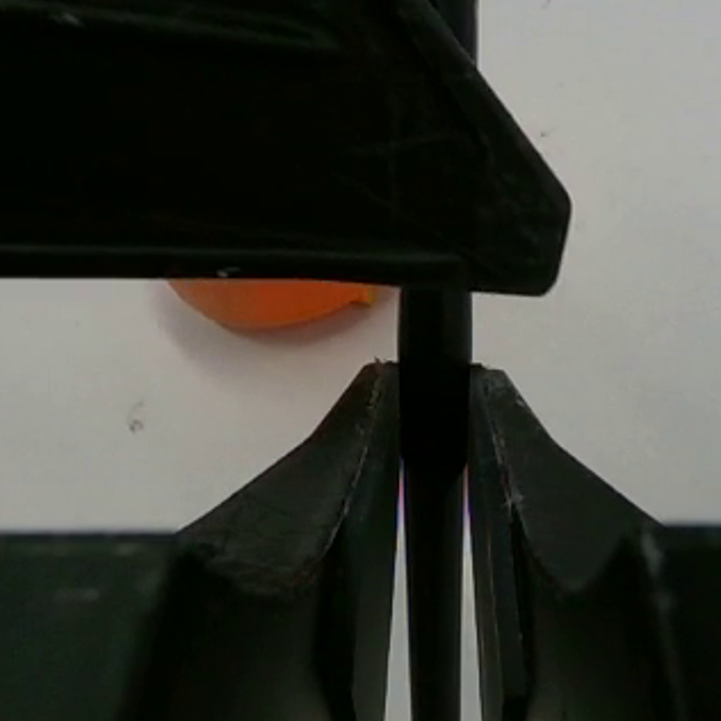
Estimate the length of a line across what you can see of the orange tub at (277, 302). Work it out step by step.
True size ~ 9.1 cm
Edges: (190, 308), (373, 308)
Size in the image = 373 - 190 = 183 px
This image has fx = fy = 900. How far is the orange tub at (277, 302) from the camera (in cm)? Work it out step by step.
Distance = focal length * true size / size in the image = 900 * 9.1 / 183 = 44.8 cm
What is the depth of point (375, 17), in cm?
9.2
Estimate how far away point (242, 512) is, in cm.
8.5
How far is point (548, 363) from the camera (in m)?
0.421
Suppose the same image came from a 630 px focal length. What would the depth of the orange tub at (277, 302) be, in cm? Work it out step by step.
Distance = focal length * true size / size in the image = 630 * 9.1 / 183 = 31.3 cm
